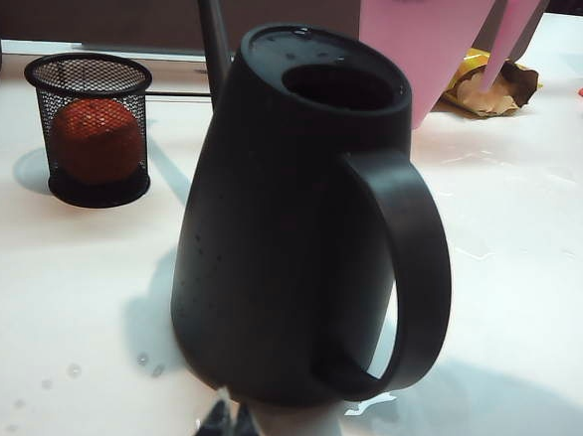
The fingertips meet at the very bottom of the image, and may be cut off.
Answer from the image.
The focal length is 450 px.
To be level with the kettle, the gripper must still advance 4 inches.
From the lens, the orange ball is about 13 inches away.
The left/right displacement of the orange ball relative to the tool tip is 5 inches to the left.
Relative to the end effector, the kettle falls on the right.
